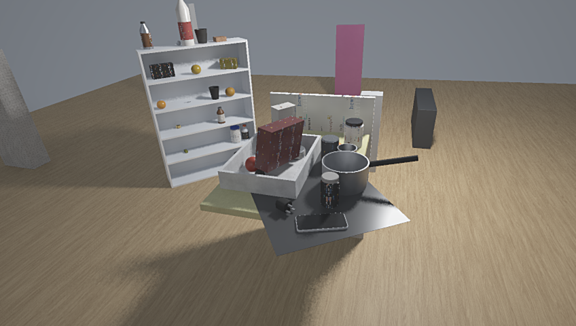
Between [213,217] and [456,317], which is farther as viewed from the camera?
[213,217]

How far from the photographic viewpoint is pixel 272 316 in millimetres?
1552

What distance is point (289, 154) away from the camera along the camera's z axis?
1.307m

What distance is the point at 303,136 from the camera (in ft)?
4.830

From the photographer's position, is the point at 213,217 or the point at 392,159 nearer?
the point at 392,159

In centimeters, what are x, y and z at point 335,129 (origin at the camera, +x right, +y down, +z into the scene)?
(24.8, -17.7, 172.0)

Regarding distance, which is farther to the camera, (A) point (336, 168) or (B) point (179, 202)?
(B) point (179, 202)

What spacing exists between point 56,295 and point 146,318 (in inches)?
22.00

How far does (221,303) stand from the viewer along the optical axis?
1632 millimetres

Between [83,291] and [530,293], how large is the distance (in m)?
2.279

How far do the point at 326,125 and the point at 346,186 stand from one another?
2.114 ft

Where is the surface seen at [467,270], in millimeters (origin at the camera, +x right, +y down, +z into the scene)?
(959, 575, 1746)

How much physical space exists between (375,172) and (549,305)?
1.391 metres

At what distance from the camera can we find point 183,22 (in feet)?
7.221

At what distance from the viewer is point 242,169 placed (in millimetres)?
1361

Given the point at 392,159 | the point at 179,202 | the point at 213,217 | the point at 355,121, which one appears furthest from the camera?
the point at 179,202

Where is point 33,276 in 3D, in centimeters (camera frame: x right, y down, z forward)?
(-143.9, 64.0, 185.0)

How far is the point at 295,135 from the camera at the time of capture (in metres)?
1.294

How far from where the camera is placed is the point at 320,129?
1.746m

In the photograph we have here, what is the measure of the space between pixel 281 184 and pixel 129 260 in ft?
4.260

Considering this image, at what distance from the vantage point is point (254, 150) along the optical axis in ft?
4.880

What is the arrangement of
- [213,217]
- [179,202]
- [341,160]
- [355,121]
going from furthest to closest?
[179,202] > [213,217] > [355,121] > [341,160]

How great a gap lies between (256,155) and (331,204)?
1.117 feet
